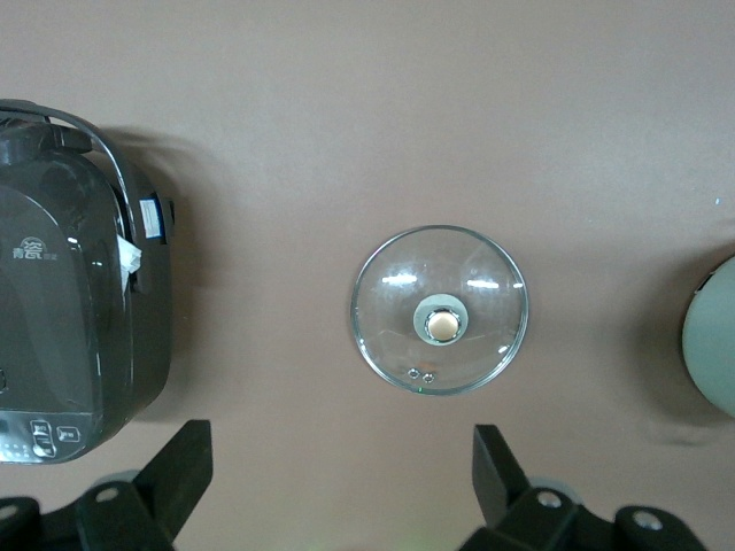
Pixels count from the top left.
To center the lid located at (440,297) on the tool axis, the gripper moves 100 mm to the right and 3 mm up.
Looking down the gripper's axis, the fingertips are behind the lid located at (440,297) by 417 mm.
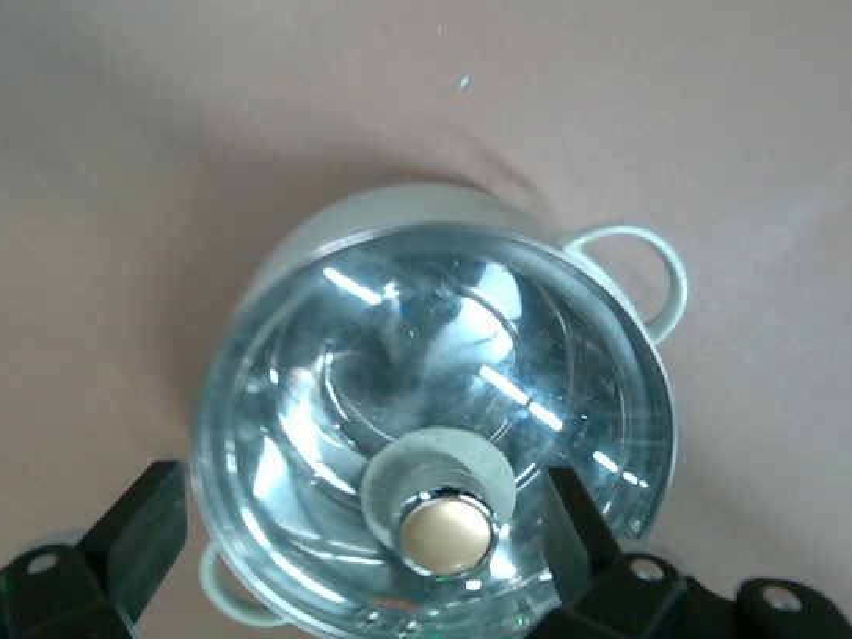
To center the lid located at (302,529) on the tool axis, the gripper moves 43 mm to the left and 87 mm down.
Looking down the gripper's axis, the fingertips are behind the lid by 145 mm.
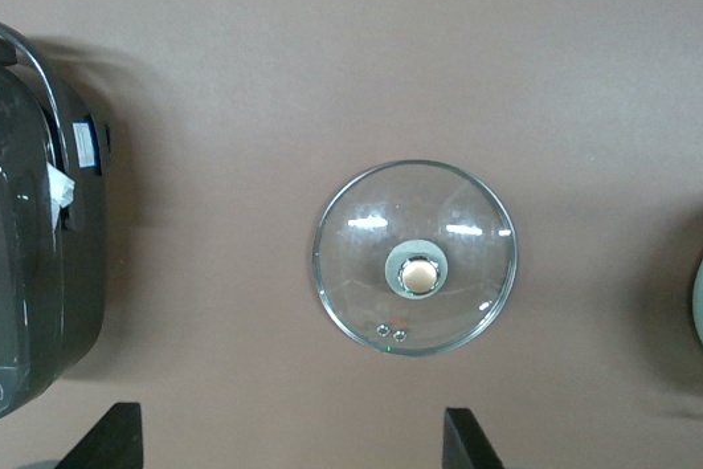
To center the lid located at (415,248) on the tool axis, the gripper moves 109 mm to the right and 18 mm up.
Looking down the gripper's axis, the fingertips are behind the lid located at (415,248) by 415 mm.
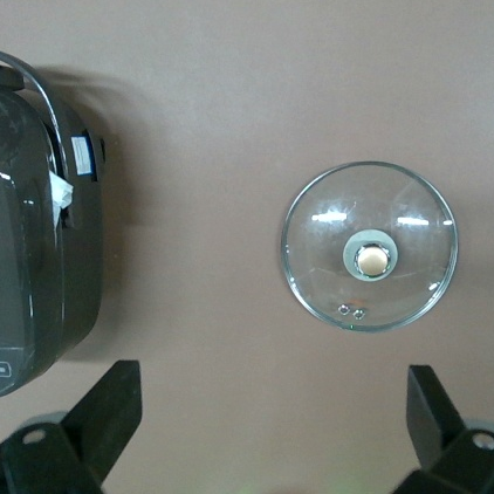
To center the lid located at (368,237) on the tool axis, the gripper moves 94 mm to the right and 0 mm up.
Looking down the gripper's axis, the fingertips are behind the lid located at (368,237) by 427 mm.
